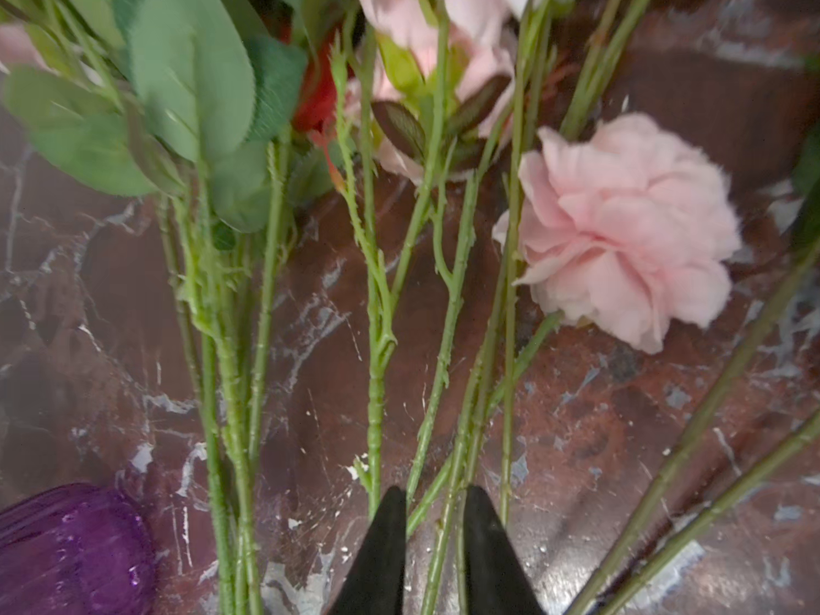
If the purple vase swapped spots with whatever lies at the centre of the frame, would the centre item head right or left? left
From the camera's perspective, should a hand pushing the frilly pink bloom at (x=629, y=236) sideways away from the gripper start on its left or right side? left
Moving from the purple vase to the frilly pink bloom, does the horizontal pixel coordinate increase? yes
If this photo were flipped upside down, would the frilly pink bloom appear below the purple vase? yes
